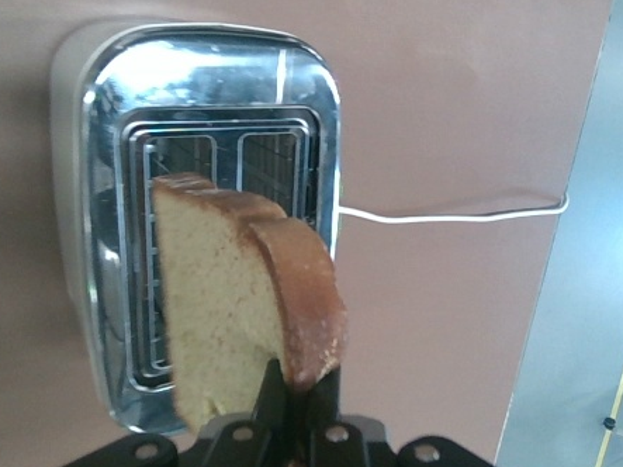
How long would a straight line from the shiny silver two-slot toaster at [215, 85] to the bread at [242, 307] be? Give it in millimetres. About 160 mm
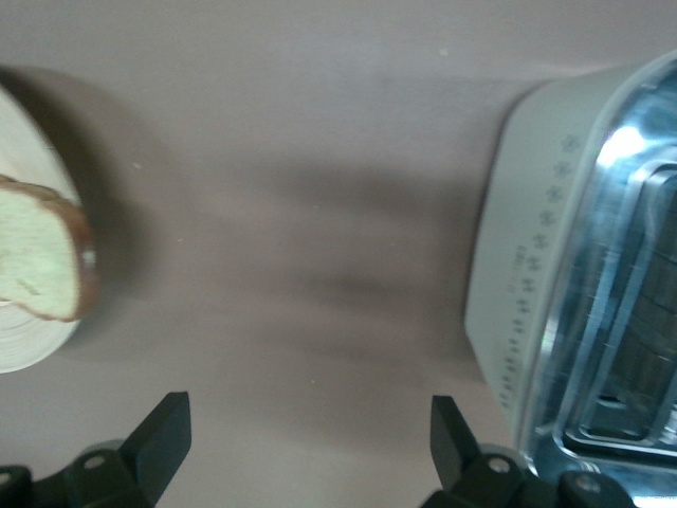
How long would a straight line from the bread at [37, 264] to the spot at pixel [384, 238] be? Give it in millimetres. About 310 mm
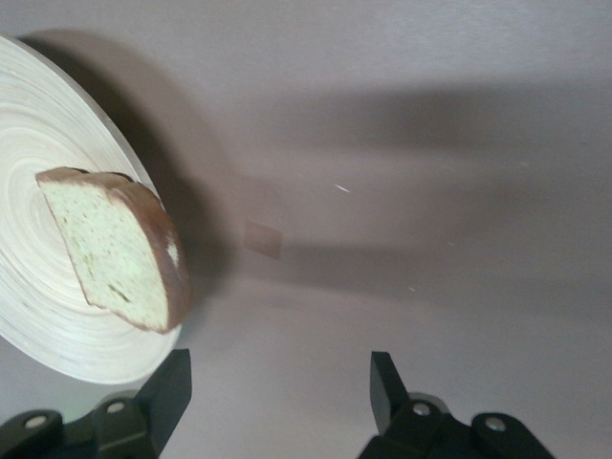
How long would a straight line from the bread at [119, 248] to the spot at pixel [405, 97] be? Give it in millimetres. About 195 mm
